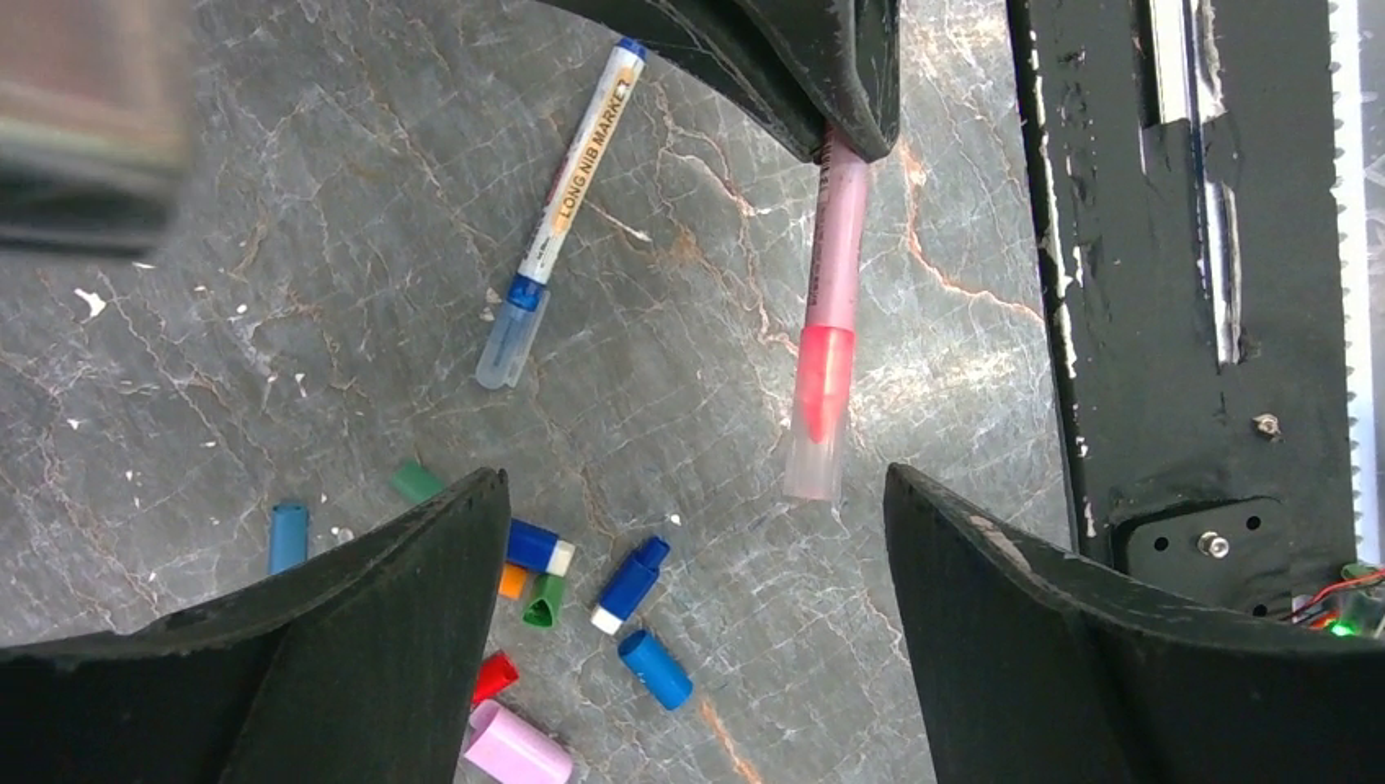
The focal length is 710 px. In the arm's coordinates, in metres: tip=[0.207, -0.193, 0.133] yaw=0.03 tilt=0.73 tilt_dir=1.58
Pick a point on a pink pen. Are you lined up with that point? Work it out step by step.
Pink pen: pixel (843, 183)
Spot straight below the gripper: (689, 394)
Gap right in the image ≈ 0.034 m
Gap up in the image ≈ 0.063 m
Image right, in the arm's axes = (cos(yaw), sin(yaw)) = (cos(0.03), sin(0.03)) = (1.000, 0.030)
Image up, in the arm's axes = (-sin(yaw), cos(yaw)) = (-0.030, 1.000)
Move = gap right × image right + gap up × image up = 0.034 × (1.000, 0.030) + 0.063 × (-0.030, 1.000) = (0.032, 0.064) m
Target = tip + move = (0.207, -0.193) + (0.032, 0.064) = (0.239, -0.129) m
Distance to move = √(0.032² + 0.064²) = 0.072 m
Lined up (within 0.02 m)? 0.072 ≥ 0.02, so no
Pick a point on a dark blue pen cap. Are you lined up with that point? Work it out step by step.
Dark blue pen cap: pixel (642, 652)
Spot straight below the gripper: (689, 394)
Gap right in the image ≈ -0.019 m
Gap up in the image ≈ -0.100 m
Image right, in the arm's axes = (cos(yaw), sin(yaw)) = (cos(0.03), sin(0.03)) = (1.000, 0.030)
Image up, in the arm's axes = (-sin(yaw), cos(yaw)) = (-0.030, 1.000)
Move = gap right × image right + gap up × image up = -0.019 × (1.000, 0.030) + (-0.100) × (-0.030, 1.000) = (-0.016, -0.101) m
Target = tip + move = (0.207, -0.193) + (-0.016, -0.101) = (0.191, -0.294) m
Distance to move = √((-0.016)² + (-0.101)²) = 0.102 m
Lined up (within 0.02 m)? 0.102 ≥ 0.02, so no
